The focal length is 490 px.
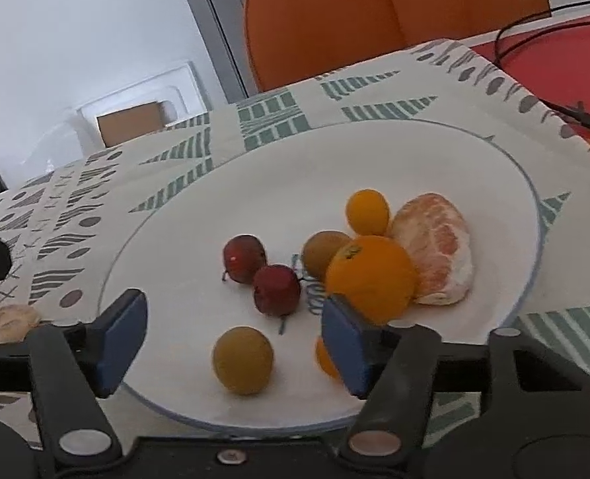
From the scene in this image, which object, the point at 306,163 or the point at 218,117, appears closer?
the point at 306,163

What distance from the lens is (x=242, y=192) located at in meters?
0.292

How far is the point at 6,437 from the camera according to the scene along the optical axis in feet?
0.173

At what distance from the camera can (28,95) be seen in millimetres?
1584

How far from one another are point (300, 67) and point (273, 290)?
1.675 feet

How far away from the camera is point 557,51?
393 mm

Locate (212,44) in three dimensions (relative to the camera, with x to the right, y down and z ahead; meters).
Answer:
(-0.272, -0.661, 1.569)

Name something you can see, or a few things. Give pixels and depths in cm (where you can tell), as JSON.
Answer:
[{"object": "yellow fruit", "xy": [242, 359], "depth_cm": 18.8}, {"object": "white plate", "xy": [482, 170], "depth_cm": 22.5}, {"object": "brownish fruit", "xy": [324, 253]}, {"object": "peeled mandarin", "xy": [436, 249], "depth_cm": 20.5}, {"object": "kumquat", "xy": [368, 211], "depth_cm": 24.6}]

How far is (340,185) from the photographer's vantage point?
283 millimetres

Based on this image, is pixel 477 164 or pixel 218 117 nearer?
pixel 477 164

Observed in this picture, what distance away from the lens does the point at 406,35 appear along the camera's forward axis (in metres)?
0.709

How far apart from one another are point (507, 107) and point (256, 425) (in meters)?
0.262

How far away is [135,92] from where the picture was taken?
1.617m

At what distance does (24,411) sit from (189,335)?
3.92 inches

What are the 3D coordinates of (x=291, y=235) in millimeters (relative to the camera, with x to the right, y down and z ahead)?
(-2, -2, 275)

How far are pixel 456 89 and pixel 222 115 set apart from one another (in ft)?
0.768

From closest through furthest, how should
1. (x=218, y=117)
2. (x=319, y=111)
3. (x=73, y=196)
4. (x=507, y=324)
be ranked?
(x=507, y=324) < (x=319, y=111) < (x=73, y=196) < (x=218, y=117)

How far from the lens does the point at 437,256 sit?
202 mm
